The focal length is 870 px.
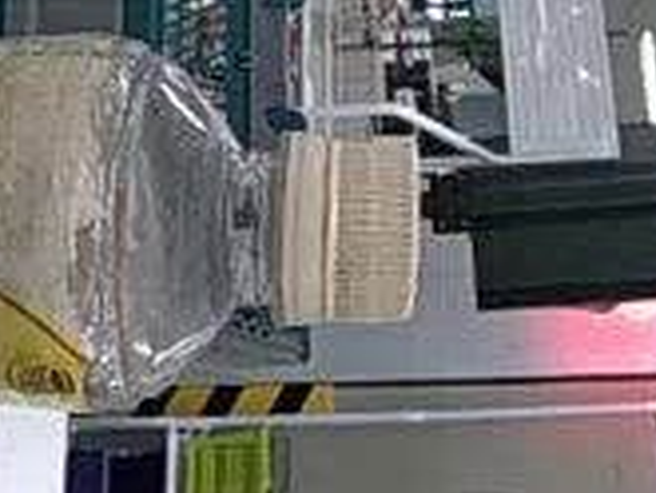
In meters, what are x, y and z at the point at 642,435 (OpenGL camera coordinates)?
(0.769, -0.462, -2.162)

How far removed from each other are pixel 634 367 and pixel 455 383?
17.65 inches

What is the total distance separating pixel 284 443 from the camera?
7.134ft

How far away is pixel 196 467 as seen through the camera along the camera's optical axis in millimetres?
2029

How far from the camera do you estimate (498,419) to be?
2.230 meters

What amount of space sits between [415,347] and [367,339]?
12.8 cm

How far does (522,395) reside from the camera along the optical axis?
225.4 centimetres

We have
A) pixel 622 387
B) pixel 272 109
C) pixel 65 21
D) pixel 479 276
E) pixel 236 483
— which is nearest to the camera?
pixel 65 21

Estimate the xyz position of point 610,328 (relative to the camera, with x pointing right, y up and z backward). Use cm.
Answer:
(71.8, -20.6, -223.7)

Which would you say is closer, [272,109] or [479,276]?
[272,109]

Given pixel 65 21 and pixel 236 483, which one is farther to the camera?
pixel 236 483

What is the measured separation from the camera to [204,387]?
2367 millimetres

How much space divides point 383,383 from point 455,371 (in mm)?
191

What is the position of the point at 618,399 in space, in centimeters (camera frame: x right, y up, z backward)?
(72.4, -38.1, -219.9)

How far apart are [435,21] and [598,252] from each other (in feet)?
24.585

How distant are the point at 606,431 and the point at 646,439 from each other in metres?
0.094

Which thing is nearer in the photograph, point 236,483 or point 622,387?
point 236,483

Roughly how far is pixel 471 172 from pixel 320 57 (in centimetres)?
38.6

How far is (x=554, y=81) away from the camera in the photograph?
1.639 meters

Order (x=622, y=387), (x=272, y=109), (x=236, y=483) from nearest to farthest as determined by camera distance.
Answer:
(x=272, y=109) → (x=236, y=483) → (x=622, y=387)

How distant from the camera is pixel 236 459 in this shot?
2.006 meters

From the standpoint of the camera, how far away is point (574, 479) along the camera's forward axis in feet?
7.094

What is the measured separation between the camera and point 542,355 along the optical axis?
225.0cm
